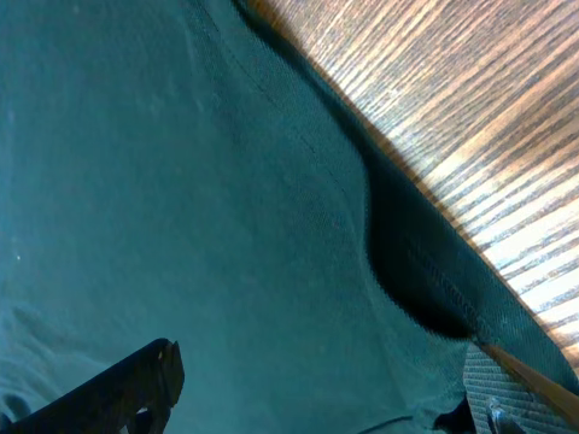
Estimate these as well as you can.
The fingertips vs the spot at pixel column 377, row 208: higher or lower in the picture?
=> lower
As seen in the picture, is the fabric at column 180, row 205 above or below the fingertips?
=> above
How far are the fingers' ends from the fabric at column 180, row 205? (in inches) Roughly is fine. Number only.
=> 5
